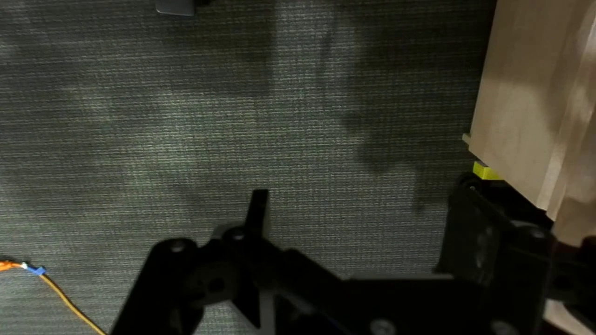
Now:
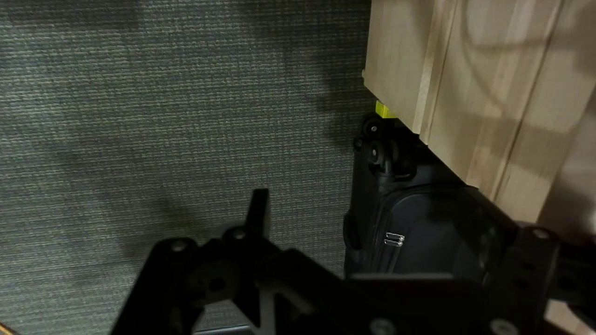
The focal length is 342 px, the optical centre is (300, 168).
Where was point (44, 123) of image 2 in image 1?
[180, 170]
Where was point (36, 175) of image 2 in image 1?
[166, 212]
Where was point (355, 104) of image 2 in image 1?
[453, 164]
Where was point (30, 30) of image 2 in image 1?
[184, 97]
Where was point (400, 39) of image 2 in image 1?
[520, 119]
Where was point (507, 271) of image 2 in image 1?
on the gripper
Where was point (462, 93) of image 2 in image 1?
out of view
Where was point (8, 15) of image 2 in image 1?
[170, 86]
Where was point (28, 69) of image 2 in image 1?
[176, 127]
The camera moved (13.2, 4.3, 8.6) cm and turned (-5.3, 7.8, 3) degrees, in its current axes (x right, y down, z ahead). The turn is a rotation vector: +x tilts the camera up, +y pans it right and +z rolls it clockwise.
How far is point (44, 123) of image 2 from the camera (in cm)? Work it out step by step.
Match in image 1: (180, 170)
Lens distortion: small
Without the rotation = (180, 170) rotated by (5.3, -7.8, -3) degrees = (124, 145)
Parallax in x = 124 − 44 = 80 px
Pixels from centre = 124 − 300 = -176 px
Depth = (focal length × move right − pixels from centre × move ahead) / parallax = (342 × 13.2 − (-176) × 8.6) / 80 = (4514.4 − (-1513.6)) / 80 = 6028 / 80 = 75.3 cm
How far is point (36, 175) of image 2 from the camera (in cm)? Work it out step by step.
Match in image 1: (166, 212)
Lens distortion: small
Without the rotation = (166, 212) rotated by (5.3, -7.8, -3) degrees = (112, 191)
Parallax in x = 112 − 36 = 76 px
Pixels from centre = 112 − 300 = -188 px
Depth = (focal length × move right − pixels from centre × move ahead) / parallax = (342 × 13.2 − (-188) × 8.6) / 76 = (4514.4 − (-1616.8)) / 76 = 6131.2 / 76 = 80.7 cm
